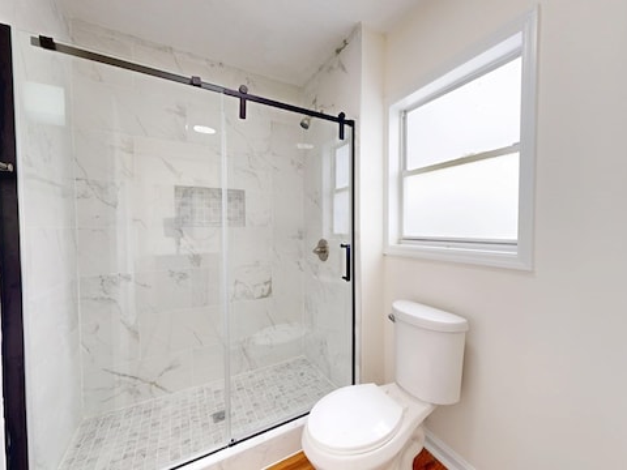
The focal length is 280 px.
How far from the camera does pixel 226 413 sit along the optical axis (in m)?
1.79

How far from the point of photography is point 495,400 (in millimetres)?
1115

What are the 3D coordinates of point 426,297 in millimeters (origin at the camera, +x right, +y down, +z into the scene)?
(613, 331, 1439)

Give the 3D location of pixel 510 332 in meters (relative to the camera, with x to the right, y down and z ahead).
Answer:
(0.80, 0.39, 1.05)

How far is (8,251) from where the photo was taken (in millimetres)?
1105

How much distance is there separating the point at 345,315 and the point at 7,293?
4.95 feet

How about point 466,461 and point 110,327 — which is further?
point 110,327

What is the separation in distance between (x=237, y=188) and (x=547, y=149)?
1917 millimetres

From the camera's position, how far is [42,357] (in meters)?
1.39

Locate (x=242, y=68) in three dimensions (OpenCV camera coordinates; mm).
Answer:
(-523, -1289, 2286)

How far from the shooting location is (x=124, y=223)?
203cm

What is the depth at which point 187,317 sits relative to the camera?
85.6 inches

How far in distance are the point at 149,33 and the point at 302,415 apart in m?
2.56

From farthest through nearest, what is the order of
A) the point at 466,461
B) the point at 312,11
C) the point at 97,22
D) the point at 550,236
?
the point at 97,22, the point at 312,11, the point at 466,461, the point at 550,236

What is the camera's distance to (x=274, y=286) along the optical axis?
7.79 ft

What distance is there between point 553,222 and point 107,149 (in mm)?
2415

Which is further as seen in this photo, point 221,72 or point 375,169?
point 221,72

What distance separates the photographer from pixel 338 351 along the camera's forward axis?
1961 millimetres

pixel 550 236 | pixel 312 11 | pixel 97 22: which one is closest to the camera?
pixel 550 236

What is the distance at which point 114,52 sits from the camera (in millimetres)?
1996

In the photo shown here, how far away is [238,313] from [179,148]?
4.12ft

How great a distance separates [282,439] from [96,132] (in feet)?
6.87

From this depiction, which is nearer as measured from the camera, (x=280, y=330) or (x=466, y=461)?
(x=466, y=461)
